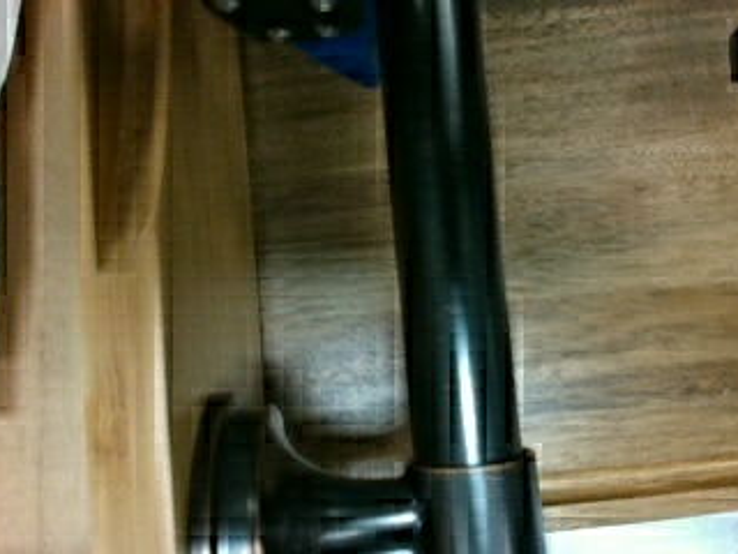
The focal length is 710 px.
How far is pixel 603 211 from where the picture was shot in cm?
20.7

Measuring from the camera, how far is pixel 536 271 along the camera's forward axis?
0.674 feet

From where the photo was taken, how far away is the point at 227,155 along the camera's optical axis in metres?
0.187

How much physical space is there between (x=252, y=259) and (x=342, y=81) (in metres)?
0.059

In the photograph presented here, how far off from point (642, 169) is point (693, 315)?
4.5 centimetres

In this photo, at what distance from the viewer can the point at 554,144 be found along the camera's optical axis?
0.682 feet

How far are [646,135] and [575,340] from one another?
65 millimetres

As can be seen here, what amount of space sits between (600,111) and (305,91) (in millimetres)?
88

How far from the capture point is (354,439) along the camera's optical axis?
203mm

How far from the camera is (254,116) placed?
8.28 inches

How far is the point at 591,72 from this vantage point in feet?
0.686

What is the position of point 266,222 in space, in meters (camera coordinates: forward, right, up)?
(0.208, -0.030, 0.016)

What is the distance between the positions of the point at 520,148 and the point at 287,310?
83mm

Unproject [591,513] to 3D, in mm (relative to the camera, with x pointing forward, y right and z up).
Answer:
(201, 64, -68)

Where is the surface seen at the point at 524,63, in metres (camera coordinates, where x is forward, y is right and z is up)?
(0.210, 0.046, 0.064)

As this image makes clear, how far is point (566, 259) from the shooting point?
0.206m

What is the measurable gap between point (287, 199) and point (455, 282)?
91mm

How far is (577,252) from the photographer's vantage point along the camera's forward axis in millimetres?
206
